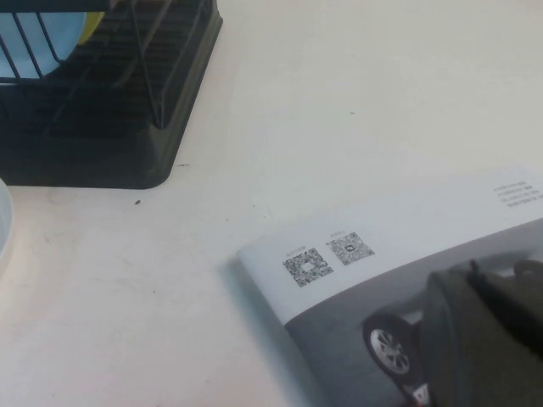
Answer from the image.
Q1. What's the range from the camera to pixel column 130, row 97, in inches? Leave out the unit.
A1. 14.3

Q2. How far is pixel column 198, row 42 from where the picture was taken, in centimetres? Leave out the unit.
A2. 46.9

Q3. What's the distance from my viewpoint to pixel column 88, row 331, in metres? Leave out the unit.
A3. 0.267

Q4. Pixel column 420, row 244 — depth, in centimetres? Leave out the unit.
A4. 28.5

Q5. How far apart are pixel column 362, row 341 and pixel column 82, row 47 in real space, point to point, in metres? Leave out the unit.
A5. 0.330

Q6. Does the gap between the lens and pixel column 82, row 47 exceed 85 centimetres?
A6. no

